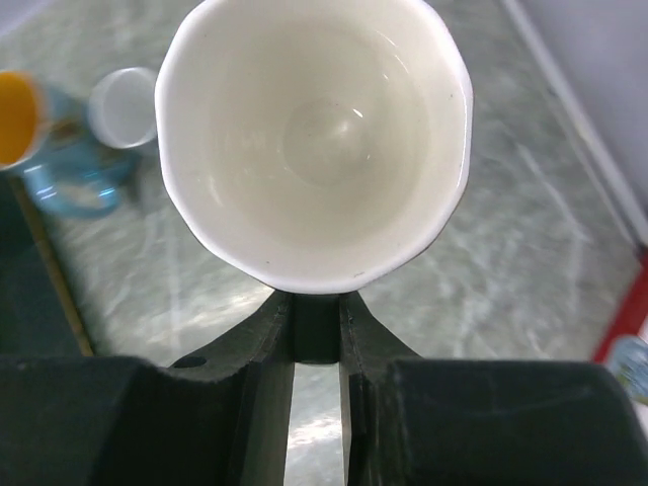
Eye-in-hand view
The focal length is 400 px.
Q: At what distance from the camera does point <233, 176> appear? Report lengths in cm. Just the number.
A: 11.6
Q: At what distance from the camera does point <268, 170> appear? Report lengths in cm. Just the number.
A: 12.0
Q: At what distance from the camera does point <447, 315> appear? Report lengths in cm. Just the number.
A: 36.3
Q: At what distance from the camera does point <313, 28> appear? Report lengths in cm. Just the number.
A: 10.0
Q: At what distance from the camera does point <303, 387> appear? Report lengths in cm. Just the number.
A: 38.6
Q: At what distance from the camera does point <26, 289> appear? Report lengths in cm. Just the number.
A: 44.9
